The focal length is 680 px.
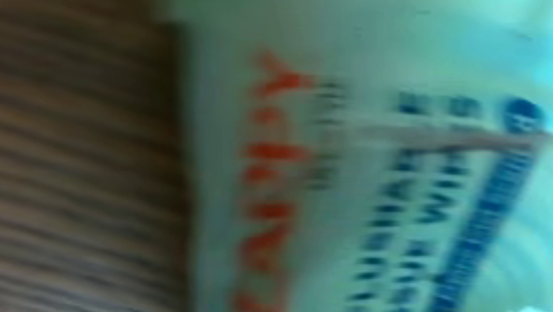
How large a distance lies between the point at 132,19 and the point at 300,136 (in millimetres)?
34

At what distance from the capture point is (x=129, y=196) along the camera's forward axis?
0.110 meters

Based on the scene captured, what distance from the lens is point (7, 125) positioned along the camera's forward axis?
0.107 metres

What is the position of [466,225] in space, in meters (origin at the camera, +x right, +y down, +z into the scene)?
(0.025, 0.009, 0.088)

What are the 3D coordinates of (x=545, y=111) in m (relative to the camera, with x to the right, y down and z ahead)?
(0.038, -0.006, 0.091)

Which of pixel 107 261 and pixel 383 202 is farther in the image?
pixel 107 261

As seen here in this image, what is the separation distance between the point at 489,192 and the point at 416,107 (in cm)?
1.5

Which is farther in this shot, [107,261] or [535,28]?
[107,261]

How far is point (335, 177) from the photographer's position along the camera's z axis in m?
0.086

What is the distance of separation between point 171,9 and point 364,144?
38mm

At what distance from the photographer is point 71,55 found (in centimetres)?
10.5

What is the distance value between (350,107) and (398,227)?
0.055 feet

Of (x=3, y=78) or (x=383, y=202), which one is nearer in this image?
(x=383, y=202)

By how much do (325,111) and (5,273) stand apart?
6.1 cm

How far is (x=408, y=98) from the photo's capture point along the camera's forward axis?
8.7 cm

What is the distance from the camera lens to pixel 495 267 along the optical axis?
3.56 inches

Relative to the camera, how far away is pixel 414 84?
87mm

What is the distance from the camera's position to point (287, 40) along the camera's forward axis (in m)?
0.088

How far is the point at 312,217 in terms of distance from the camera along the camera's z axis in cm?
8.5

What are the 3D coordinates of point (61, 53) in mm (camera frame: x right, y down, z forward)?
(-32, -16, 105)
